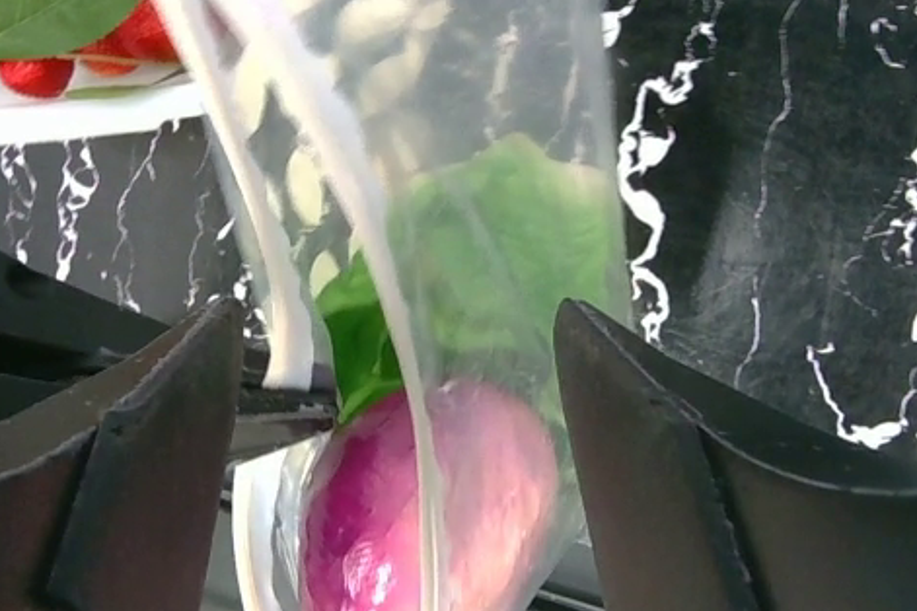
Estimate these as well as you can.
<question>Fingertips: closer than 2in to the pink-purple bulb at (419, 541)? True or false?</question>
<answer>false</answer>
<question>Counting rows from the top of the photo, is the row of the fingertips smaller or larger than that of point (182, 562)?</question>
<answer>smaller</answer>
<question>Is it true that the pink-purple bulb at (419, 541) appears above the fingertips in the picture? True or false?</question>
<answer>false</answer>
